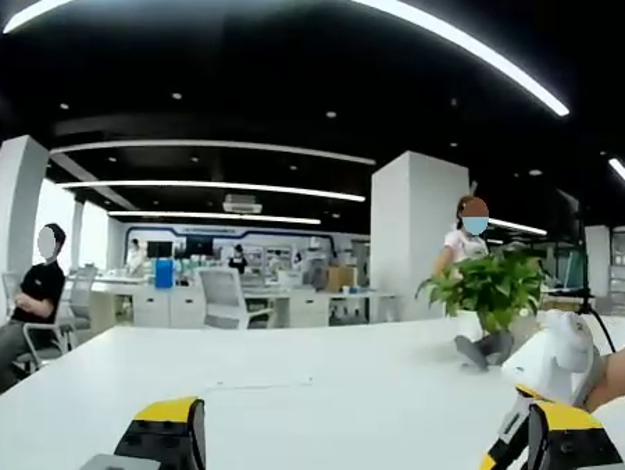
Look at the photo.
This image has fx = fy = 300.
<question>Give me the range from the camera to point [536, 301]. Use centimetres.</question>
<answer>About 61.7 cm.</answer>
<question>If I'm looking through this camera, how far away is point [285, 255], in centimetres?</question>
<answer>About 504.9 cm.</answer>
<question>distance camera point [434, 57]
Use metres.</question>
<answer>About 1.797 m.</answer>
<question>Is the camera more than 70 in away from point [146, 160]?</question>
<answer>Yes.</answer>
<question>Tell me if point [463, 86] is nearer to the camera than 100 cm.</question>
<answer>No.</answer>
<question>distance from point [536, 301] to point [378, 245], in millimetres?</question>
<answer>About 3133 mm.</answer>
